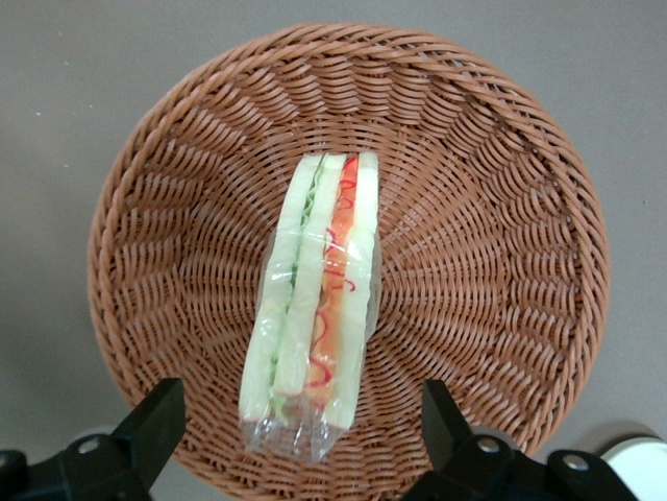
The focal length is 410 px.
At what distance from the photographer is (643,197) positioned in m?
0.265

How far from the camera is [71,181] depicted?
27.5 cm

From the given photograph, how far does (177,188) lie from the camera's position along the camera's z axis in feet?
0.806

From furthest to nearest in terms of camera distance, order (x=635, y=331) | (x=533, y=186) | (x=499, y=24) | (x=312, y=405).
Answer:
(x=635, y=331), (x=499, y=24), (x=533, y=186), (x=312, y=405)

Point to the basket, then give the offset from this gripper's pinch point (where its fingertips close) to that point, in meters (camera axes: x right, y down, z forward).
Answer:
[500,208], offset (0.115, -0.082, 0.089)

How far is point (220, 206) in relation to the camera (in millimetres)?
262

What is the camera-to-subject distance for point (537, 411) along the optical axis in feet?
0.771

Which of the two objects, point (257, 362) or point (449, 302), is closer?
point (257, 362)

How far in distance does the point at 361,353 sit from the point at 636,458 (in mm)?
270

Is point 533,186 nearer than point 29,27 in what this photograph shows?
Yes

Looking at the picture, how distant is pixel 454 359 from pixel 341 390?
0.137 m

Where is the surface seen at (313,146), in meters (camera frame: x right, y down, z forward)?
(-0.014, -0.068, 0.252)

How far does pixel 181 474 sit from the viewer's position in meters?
0.318

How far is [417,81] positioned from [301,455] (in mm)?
187

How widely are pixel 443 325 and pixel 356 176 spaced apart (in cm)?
12.1

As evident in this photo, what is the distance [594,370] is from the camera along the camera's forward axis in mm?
289

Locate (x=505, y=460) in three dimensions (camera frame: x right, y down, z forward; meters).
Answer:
(0.042, 0.050, 0.098)

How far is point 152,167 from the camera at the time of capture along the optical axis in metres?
0.224

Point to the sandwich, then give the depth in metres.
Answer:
(313, 312), 0.175 metres
